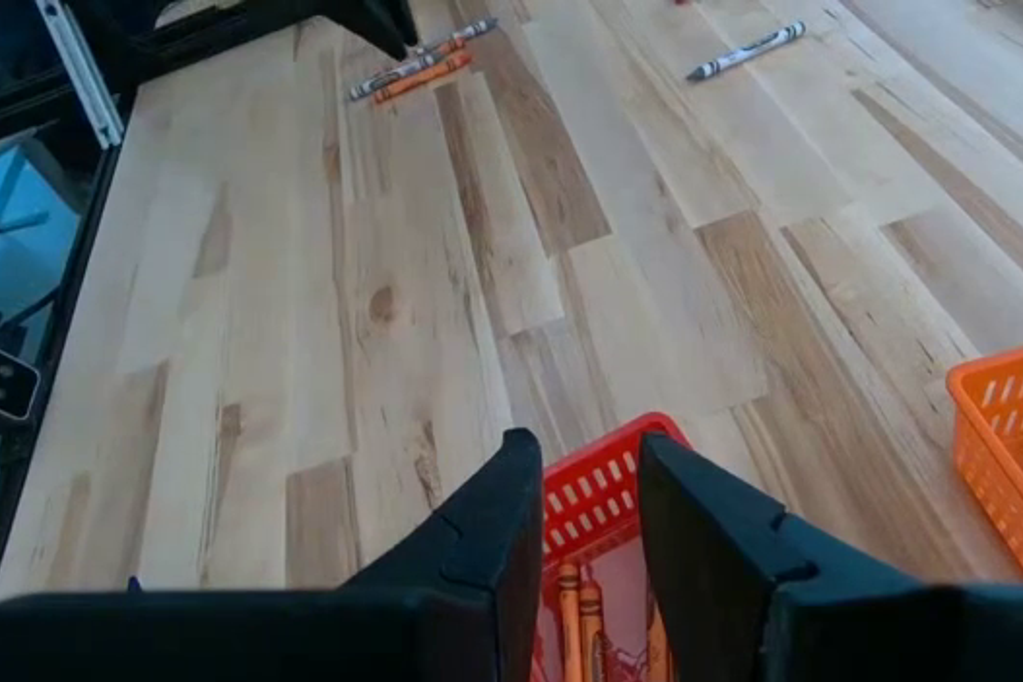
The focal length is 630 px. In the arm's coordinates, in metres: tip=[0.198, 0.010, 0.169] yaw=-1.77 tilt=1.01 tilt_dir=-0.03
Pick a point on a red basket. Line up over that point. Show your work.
Red basket: at (589, 510)
Spot straight below the gripper: (684, 651)
Offset right in the picture ~ -0.031 m
Offset up in the picture ~ 0.052 m
Picture right, in the arm's axes = (cos(yaw), sin(yaw)) = (cos(-1.77), sin(-1.77)) = (-0.198, -0.980)
Picture up, in the arm's axes = (-sin(yaw), cos(yaw)) = (0.980, -0.198)
Move = offset right * picture right + offset up * picture up = -0.031 * (-0.198, -0.980) + 0.052 * (0.980, -0.198) = (0.057, 0.020) m
Goal = tip + move = (0.198, 0.010) + (0.057, 0.020) = (0.255, 0.030) m
Length of the move = sqrt(0.057**2 + 0.020**2) = 0.060 m
Lined up to begin with (within 0.02 m)? 0.060 >= 0.02, so no
